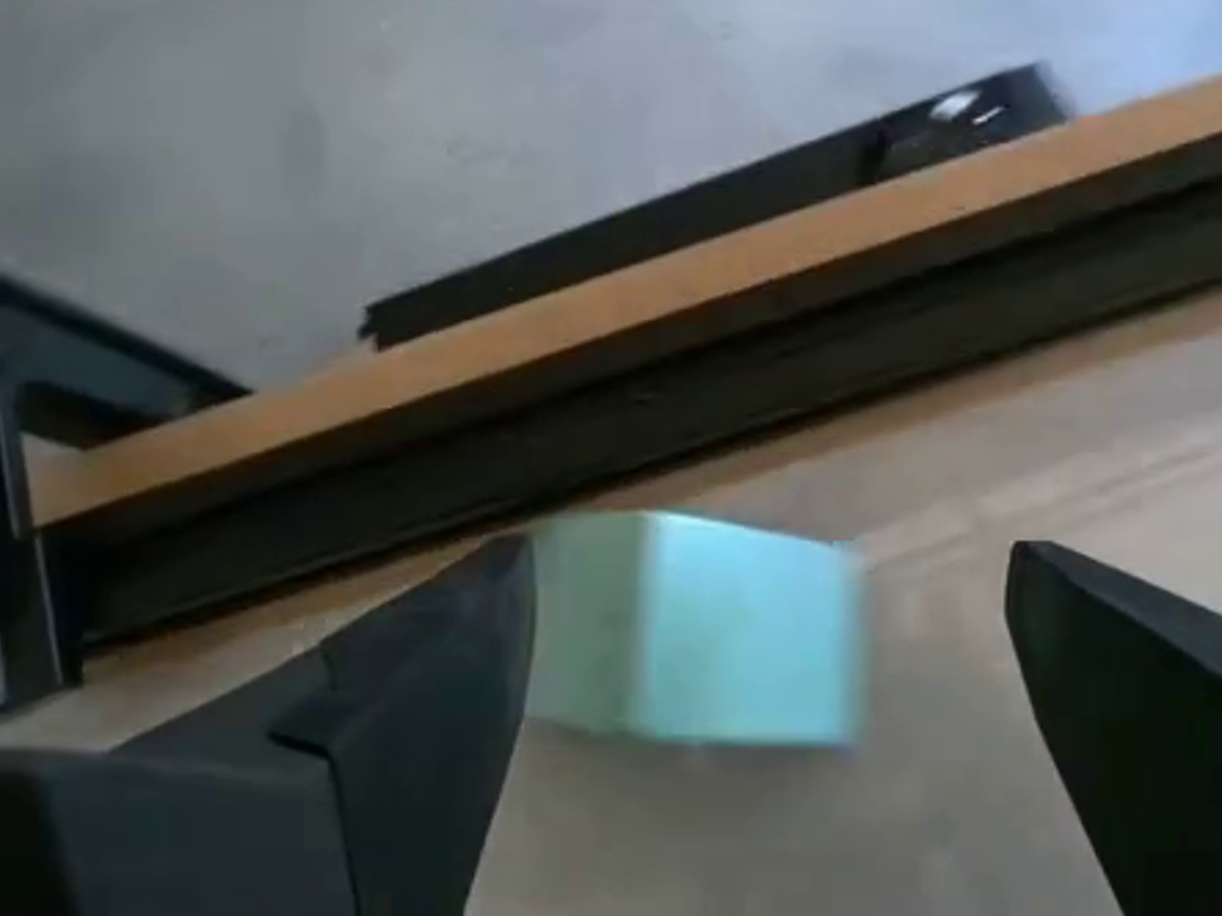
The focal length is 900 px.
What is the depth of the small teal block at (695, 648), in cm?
12.2
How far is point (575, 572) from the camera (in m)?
0.133
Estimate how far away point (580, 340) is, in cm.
14.3
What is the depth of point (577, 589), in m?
0.131
